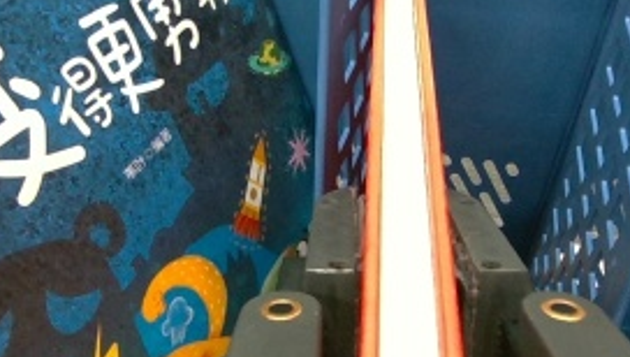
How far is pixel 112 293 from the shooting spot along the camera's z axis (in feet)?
0.490

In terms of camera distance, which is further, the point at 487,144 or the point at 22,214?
the point at 487,144

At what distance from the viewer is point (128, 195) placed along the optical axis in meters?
0.154

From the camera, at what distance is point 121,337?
0.500 ft

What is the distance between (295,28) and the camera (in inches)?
8.82

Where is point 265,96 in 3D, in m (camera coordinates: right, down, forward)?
(-0.020, -0.034, 0.214)

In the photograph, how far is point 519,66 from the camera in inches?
7.98

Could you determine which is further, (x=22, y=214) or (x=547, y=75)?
(x=547, y=75)

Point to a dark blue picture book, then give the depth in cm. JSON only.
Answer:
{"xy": [59, 172], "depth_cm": 13.4}

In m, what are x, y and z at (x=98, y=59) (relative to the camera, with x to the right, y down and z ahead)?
(-0.060, -0.033, 0.144)

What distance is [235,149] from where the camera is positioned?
19.7 centimetres

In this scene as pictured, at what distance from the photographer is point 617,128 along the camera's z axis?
15.1cm

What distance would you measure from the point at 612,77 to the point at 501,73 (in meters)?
0.047

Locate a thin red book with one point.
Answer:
(401,151)

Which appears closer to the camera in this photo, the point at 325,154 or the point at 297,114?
the point at 325,154

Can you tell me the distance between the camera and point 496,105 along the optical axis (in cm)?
21.9

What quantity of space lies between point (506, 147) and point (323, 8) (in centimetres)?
14.6

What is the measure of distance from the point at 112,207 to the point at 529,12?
16.1 centimetres
